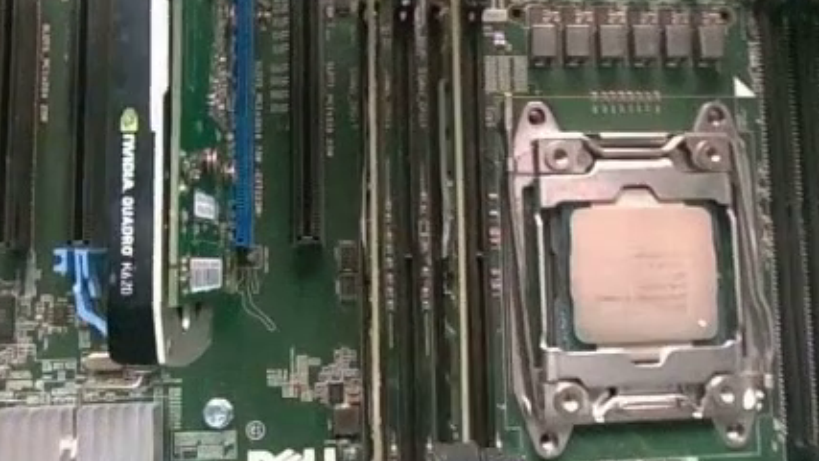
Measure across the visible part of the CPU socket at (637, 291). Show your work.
Real span ≈ 8.3 cm
Edge pixels: (630, 134), (644, 422)
Apparent span = √((644 − 630)² + (422 − 134)²) = 288 px
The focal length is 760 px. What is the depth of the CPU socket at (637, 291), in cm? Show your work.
Distance from the camera = focal length × real span / apparent span = 760 × 8.3 / 288 = 21.9 cm
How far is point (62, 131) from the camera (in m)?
0.215
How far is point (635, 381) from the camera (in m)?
0.217
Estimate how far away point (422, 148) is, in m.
0.222
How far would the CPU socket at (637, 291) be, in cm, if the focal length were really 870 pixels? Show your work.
Distance from the camera = focal length × real span / apparent span = 870 × 8.3 / 288 = 25.1 cm
